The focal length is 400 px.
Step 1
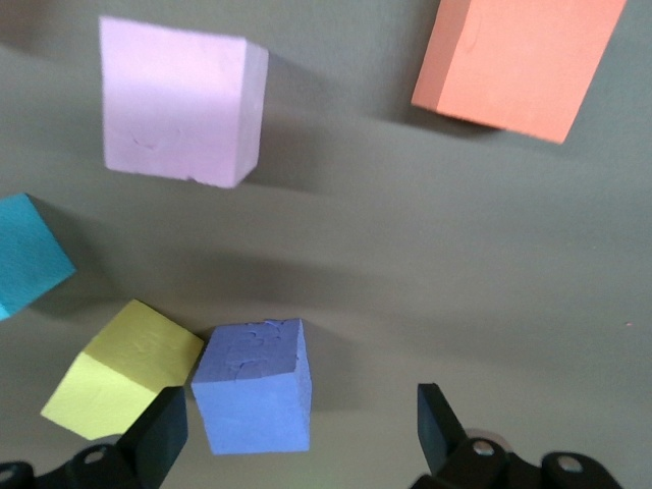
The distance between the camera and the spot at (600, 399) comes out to 0.295 m.
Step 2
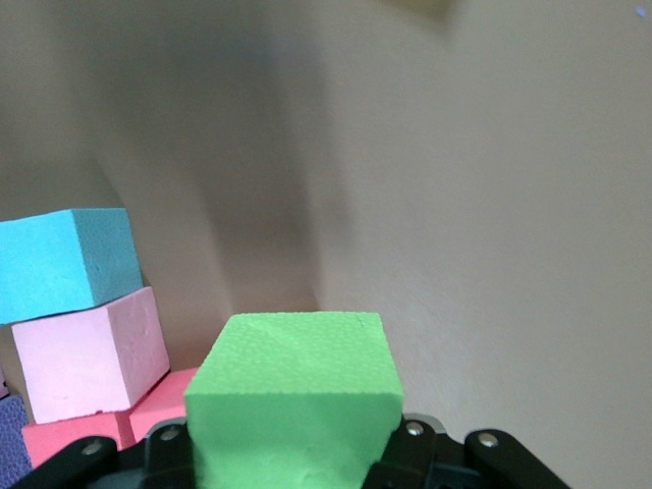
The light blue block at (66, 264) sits 0.227 m from the camera.
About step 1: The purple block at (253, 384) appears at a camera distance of 0.224 m.
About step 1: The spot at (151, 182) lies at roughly 0.242 m from the camera.
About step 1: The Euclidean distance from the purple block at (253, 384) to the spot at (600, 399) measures 0.261 m.
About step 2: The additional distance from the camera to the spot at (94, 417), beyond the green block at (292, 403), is 0.132 m.
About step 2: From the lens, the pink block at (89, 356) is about 0.233 m away.
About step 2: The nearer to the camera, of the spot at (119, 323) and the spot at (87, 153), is the spot at (119, 323).
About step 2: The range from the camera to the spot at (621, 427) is 0.291 m.
